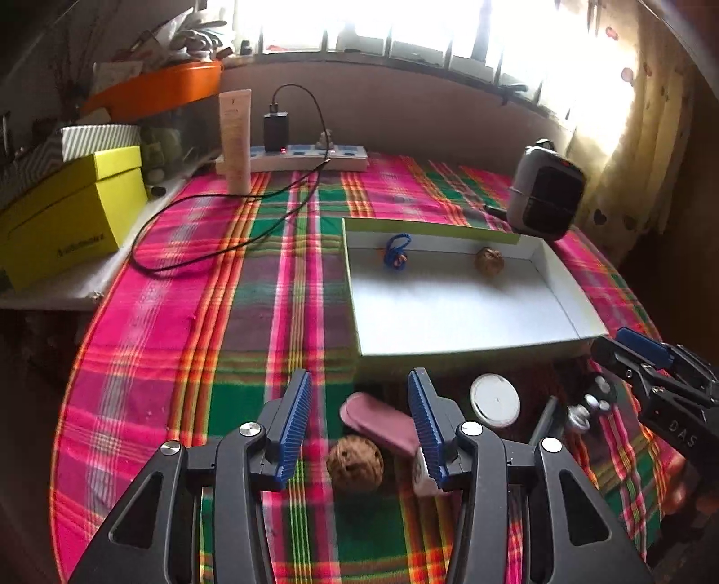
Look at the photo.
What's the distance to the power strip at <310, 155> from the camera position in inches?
Roughly 15.5 in.
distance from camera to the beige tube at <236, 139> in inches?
That's 10.8 in.
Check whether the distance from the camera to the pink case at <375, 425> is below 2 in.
no
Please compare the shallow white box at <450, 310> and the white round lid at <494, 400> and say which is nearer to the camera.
The closer one is the white round lid.
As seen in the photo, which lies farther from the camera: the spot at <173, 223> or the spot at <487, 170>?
The spot at <487, 170> is the farther one.
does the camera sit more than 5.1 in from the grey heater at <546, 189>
yes
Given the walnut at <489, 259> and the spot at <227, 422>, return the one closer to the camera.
the spot at <227, 422>
